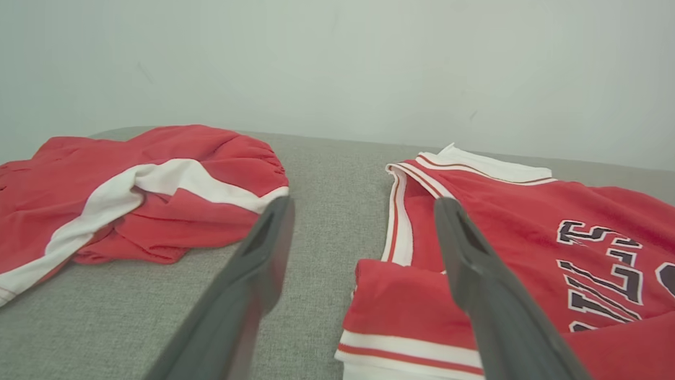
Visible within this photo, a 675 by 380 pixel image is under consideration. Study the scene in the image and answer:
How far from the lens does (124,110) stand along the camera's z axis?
24.85 inches

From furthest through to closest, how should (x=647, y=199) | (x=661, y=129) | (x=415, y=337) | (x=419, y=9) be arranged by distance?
(x=661, y=129) > (x=419, y=9) > (x=647, y=199) > (x=415, y=337)

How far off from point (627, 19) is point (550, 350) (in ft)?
2.38

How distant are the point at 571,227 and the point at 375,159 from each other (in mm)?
207

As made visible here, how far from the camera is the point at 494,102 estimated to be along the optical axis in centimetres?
61.9

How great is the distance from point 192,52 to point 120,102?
167 millimetres

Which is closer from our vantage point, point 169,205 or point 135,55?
point 169,205

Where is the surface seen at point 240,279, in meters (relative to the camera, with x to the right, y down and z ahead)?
(-0.022, 0.020, 0.078)

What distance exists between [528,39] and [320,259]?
1.776ft

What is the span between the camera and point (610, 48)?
0.57 m

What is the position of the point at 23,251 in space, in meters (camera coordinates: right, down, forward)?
(-0.222, 0.043, 0.245)

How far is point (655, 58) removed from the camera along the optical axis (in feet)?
1.88

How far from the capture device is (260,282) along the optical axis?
0.265 feet

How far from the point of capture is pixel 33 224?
255 millimetres

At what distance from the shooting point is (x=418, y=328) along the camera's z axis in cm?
19.9

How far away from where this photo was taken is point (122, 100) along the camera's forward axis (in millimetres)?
622

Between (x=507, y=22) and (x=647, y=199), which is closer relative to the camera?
(x=647, y=199)

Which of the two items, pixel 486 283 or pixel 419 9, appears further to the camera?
pixel 419 9

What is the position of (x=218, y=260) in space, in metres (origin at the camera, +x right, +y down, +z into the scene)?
(-0.086, 0.051, 0.254)

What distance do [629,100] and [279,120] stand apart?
2.104 feet

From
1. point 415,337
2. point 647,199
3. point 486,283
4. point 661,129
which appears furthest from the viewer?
point 661,129

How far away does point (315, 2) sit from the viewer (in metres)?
0.55

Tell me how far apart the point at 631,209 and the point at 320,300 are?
11.50 inches
